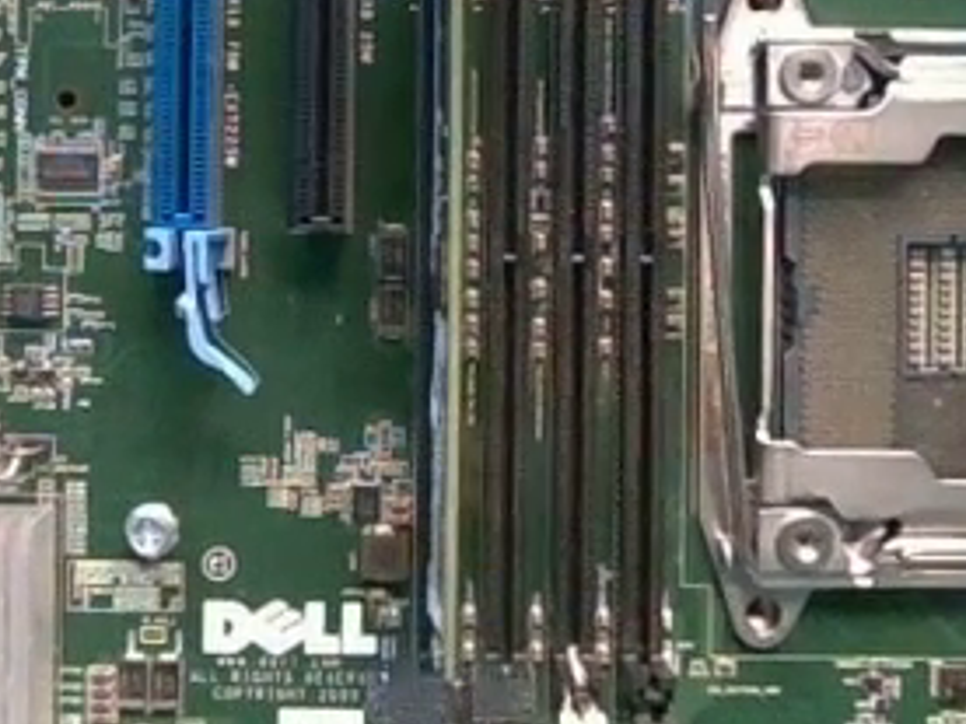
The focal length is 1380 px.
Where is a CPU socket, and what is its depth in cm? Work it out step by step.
Location: (946, 396)
Edges: (955, 33), (955, 589)
Span in pixels = 589 - 33 = 556 px
Physical span ≈ 8.4 cm
Depth = focal length * physical span / span in pixels = 1380 * 8.4 / 556 = 20.8 cm
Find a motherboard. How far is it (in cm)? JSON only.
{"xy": [512, 75], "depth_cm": 21.1}
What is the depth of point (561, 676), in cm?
20.3
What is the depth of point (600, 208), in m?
0.21
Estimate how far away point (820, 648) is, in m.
0.21
